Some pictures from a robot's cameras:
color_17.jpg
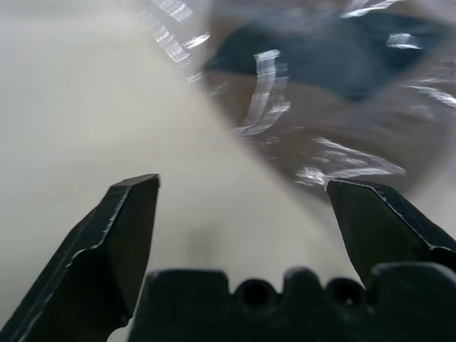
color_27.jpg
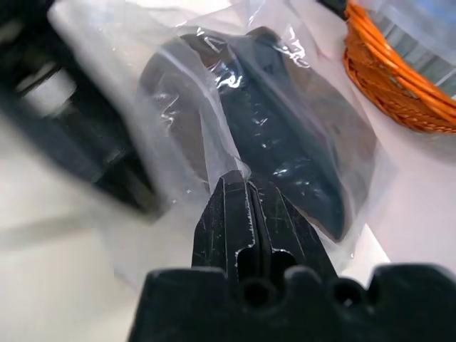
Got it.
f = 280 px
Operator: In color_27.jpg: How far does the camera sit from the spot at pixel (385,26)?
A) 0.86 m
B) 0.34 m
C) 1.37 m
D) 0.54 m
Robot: B
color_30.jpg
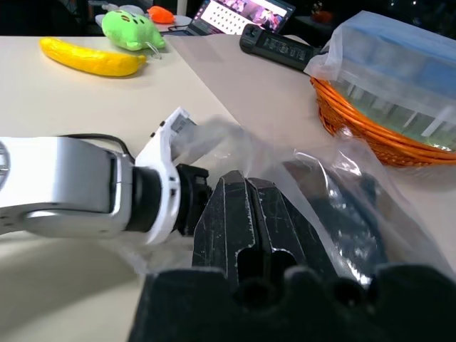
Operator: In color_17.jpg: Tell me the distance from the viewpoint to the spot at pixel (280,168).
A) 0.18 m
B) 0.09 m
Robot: A
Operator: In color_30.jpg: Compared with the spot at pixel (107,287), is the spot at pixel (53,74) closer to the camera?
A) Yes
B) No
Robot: B
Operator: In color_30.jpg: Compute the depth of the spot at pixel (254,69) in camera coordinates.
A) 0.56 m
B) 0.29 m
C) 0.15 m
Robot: A
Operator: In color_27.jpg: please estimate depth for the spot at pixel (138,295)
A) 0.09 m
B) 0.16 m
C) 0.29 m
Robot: B
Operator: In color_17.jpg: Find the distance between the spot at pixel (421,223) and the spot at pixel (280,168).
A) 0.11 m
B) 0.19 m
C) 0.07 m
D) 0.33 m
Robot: A
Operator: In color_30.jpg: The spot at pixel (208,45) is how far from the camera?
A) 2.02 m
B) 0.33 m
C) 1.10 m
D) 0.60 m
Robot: D
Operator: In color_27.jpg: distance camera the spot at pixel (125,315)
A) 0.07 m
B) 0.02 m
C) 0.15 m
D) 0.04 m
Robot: C
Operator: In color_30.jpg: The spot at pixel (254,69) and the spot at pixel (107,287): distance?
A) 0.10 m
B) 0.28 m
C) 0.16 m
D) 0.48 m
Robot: D
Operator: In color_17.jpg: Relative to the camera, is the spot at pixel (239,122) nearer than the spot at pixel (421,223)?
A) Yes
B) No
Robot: B
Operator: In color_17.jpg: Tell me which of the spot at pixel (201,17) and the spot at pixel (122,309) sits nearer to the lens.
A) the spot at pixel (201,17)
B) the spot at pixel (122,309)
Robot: B
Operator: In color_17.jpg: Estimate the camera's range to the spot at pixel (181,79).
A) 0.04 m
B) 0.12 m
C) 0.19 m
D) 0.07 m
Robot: C
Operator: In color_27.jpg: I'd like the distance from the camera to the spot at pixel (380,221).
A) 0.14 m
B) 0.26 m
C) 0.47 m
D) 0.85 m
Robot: B
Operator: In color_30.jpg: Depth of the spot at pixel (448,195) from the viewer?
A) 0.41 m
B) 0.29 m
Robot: A
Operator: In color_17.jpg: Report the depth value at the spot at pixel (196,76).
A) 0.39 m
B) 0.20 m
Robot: B
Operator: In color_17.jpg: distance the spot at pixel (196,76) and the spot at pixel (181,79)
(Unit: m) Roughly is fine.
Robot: 0.01 m
